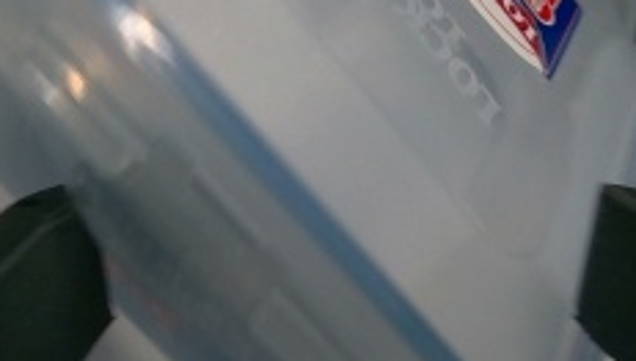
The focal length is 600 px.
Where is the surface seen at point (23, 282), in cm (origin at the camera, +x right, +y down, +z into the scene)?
(-3.5, 1.2, 6.9)

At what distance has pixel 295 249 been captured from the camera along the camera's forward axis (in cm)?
8.0

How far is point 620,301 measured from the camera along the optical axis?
0.096 metres

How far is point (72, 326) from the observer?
0.083 metres

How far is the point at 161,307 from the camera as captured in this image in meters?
0.094

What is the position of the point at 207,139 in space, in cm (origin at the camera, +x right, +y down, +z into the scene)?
(-1.3, -0.5, 7.1)

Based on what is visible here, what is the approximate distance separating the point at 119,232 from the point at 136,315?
0.034 metres

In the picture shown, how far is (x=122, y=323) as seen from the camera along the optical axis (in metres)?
0.123

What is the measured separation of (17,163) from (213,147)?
6.1 centimetres

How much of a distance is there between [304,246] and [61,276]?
0.033 metres

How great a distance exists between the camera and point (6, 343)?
6.5 centimetres

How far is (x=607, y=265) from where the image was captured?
0.099 m

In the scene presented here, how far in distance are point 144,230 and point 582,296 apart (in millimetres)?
73

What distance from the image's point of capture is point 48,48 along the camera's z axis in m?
0.081

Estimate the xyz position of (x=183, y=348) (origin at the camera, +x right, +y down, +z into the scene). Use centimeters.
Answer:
(-2.7, 3.3, 11.6)

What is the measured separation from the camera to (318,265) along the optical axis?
81 mm
